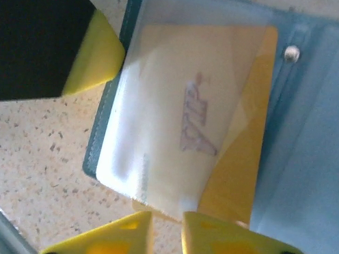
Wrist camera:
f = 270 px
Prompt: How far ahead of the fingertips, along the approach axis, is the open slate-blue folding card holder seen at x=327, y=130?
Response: 2.6 cm.

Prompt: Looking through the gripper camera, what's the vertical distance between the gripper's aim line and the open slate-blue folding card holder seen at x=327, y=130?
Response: A correction of 2.3 cm up.

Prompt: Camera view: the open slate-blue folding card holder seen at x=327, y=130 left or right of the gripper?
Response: For the open slate-blue folding card holder seen at x=327, y=130, it's right.

